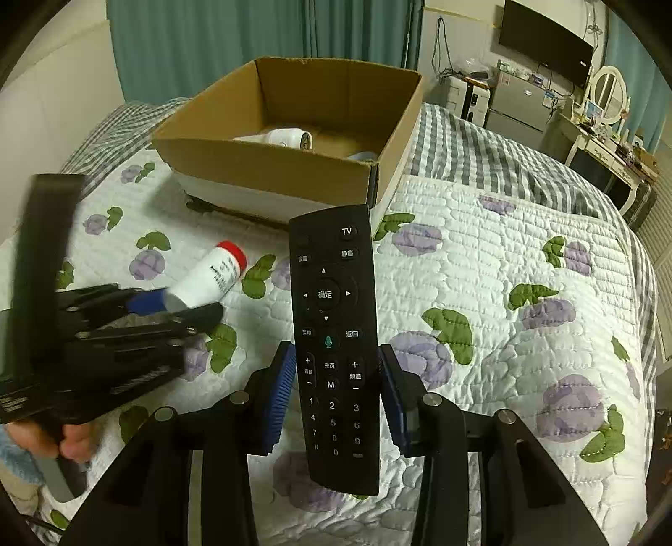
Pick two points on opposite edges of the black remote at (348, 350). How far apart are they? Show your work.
Physical span ≈ 3.6 cm
Edge pixels: (296, 353), (377, 349)
Apparent span = √((377 - 296)² + (353 - 349)²) = 81 px
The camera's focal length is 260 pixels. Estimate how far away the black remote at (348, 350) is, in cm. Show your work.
Distance from the camera = focal length · physical span / apparent span = 260 · 3.6 / 81 = 11.6 cm
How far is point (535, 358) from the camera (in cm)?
12.5
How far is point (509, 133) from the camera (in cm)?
115.4
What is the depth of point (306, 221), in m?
0.121
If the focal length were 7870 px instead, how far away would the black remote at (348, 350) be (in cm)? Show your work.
Distance from the camera = focal length · physical span / apparent span = 7870 · 3.6 / 81 = 349.8 cm
